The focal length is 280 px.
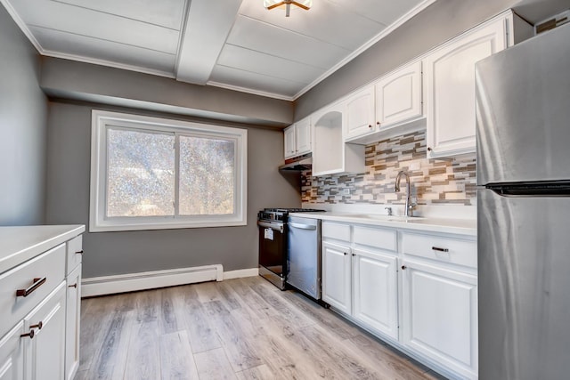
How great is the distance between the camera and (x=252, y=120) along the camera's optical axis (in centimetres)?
353

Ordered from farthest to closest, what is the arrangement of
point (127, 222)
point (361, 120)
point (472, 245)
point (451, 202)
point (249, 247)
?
point (249, 247)
point (127, 222)
point (361, 120)
point (451, 202)
point (472, 245)

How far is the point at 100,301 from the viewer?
2.75 meters

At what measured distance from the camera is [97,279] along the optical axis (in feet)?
9.46

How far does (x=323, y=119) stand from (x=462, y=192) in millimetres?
1647

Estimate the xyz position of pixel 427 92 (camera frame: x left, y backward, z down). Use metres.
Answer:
(-0.98, -1.93, -0.68)

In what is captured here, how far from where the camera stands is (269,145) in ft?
12.6

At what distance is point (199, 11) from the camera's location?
191cm

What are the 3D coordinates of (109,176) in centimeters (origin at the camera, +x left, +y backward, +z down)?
(190, -302, -15)

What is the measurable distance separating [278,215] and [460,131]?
6.56 ft

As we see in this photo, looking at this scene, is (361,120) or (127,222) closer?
(361,120)

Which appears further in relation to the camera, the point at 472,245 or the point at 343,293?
the point at 343,293

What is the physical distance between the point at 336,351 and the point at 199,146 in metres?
2.73

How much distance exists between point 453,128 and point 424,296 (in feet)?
3.45

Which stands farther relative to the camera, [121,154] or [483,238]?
[121,154]

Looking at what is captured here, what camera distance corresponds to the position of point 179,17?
2.08 m

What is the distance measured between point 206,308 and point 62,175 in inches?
77.1

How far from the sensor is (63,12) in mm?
2023

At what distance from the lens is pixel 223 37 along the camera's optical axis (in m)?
2.22

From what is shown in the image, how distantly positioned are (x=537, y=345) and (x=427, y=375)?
872mm

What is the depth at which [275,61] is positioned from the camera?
9.04 feet

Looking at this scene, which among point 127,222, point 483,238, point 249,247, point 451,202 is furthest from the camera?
point 249,247

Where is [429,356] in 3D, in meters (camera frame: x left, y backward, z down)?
(-0.84, -1.61, 0.97)
